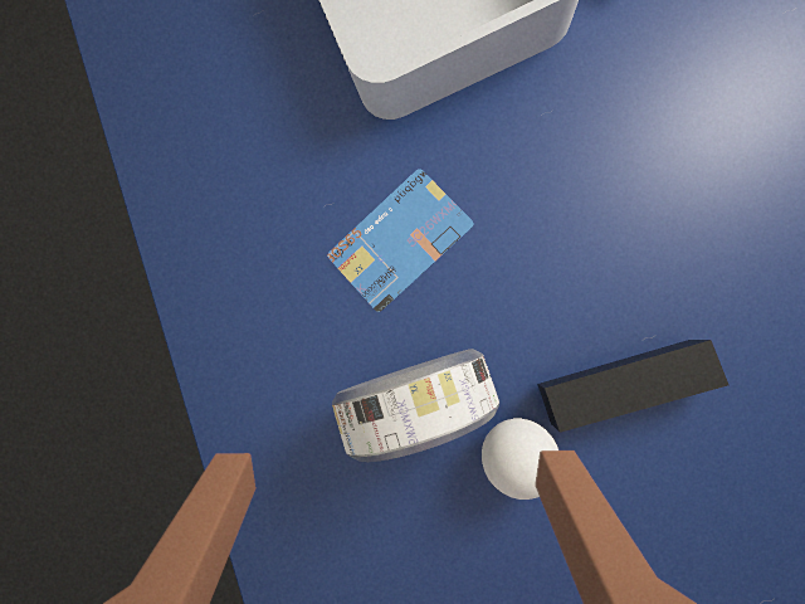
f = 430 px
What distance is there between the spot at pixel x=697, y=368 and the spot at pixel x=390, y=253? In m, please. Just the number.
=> 0.19
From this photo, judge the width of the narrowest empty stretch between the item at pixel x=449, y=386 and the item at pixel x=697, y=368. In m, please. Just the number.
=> 0.03
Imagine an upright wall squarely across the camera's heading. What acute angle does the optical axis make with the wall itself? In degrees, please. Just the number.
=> 9
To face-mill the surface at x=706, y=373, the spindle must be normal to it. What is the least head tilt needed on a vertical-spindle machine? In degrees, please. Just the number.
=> 0
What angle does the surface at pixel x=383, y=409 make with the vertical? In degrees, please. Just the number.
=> 78
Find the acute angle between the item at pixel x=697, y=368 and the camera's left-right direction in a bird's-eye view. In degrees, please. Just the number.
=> 17
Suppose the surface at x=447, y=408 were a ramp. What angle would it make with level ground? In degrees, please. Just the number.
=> 25
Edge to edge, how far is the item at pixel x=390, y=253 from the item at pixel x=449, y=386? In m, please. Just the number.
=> 0.04
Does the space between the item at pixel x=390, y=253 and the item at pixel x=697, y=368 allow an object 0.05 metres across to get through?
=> Yes
